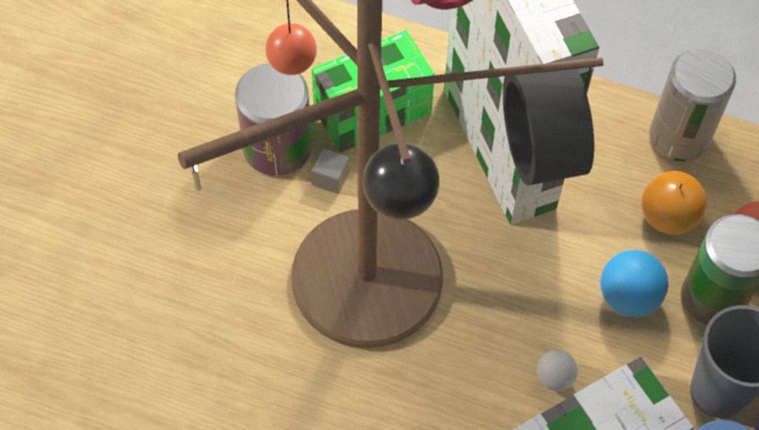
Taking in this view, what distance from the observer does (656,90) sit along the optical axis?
7.536 ft

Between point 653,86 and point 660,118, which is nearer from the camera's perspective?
point 660,118

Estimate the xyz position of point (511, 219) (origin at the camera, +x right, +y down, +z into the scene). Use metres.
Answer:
(0.137, 0.005, 1.378)

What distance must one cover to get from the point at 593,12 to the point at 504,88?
1340 millimetres

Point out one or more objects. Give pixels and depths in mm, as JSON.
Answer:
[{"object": "ball", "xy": [291, 49], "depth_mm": 1080}]

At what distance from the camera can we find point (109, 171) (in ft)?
4.640

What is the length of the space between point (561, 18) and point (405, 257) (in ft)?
1.041

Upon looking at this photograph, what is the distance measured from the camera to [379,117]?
108.6cm

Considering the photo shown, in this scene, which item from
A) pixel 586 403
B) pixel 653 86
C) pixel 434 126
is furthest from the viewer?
pixel 653 86

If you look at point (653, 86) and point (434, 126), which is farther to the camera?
point (653, 86)

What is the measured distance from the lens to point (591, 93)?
4.823 feet

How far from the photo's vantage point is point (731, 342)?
1.272m

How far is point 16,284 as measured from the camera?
134.9 cm

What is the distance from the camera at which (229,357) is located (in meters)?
1.313

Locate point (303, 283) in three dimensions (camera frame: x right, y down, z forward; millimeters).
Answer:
(-76, 69, 1338)

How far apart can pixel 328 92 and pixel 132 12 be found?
0.947ft

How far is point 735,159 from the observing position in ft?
4.696

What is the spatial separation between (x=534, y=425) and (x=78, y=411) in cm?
43.8
